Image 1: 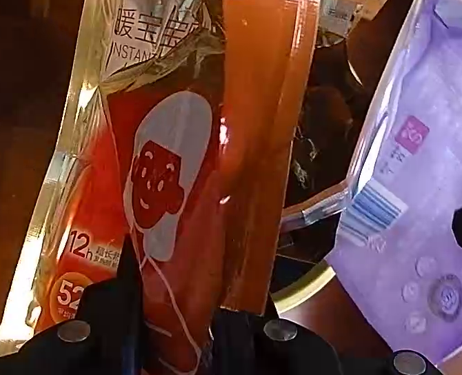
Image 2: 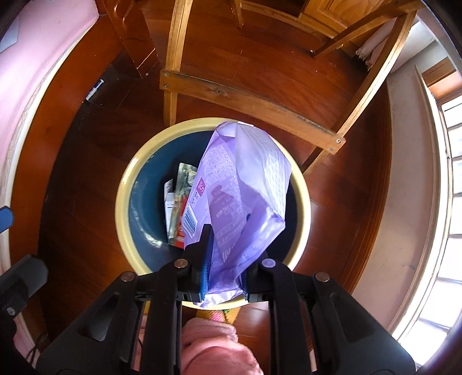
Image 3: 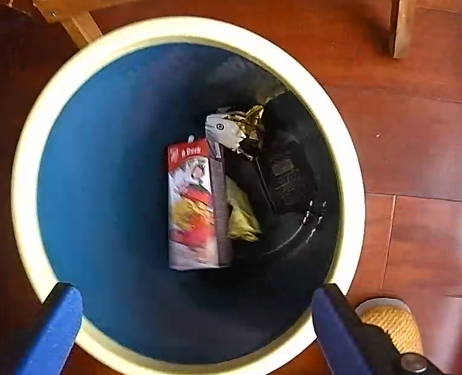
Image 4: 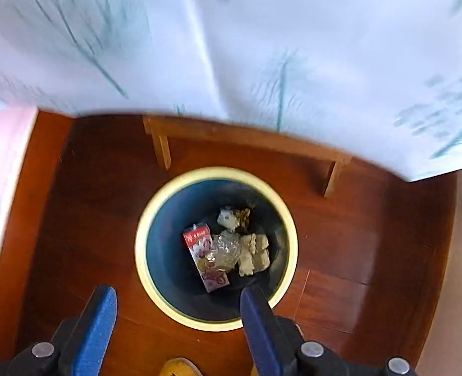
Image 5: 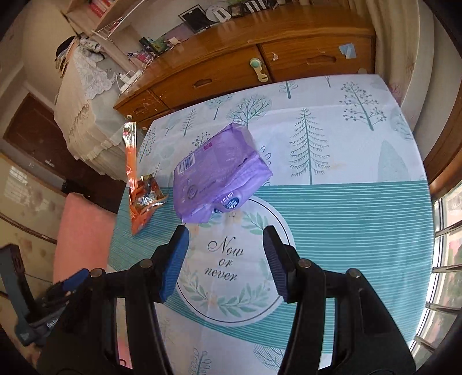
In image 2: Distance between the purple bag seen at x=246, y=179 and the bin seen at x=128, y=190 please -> ~0.17 m
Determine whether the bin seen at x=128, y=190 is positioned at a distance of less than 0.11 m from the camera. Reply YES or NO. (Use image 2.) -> NO
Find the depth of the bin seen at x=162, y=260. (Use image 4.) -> ~0.51 m
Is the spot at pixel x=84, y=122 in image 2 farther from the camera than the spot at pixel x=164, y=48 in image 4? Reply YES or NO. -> YES
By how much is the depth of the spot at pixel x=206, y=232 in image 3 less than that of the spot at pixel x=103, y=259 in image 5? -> 0.21 m
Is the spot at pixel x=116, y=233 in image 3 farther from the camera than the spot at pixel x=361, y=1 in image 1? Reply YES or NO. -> NO
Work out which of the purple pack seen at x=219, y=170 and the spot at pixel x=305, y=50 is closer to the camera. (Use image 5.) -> the purple pack seen at x=219, y=170
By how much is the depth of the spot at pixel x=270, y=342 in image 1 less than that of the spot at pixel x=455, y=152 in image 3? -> 0.33 m
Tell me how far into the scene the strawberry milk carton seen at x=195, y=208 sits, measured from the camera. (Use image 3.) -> ~0.39 m
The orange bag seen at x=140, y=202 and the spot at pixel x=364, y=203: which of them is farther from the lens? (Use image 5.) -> the orange bag seen at x=140, y=202
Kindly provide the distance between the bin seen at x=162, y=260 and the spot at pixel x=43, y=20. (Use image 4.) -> ~0.44 m
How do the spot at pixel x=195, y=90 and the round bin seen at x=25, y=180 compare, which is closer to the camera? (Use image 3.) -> the round bin seen at x=25, y=180
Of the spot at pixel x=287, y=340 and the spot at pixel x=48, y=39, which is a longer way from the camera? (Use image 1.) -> the spot at pixel x=48, y=39
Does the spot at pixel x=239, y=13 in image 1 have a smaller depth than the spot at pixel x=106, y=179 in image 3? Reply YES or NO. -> YES
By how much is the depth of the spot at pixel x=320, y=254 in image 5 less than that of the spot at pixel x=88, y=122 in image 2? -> 0.24 m
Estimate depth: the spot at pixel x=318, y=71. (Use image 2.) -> ~0.53 m
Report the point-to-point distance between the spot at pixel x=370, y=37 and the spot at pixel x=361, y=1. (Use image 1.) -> ~0.22 m
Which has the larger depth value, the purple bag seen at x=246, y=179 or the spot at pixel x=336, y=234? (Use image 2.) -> the spot at pixel x=336, y=234
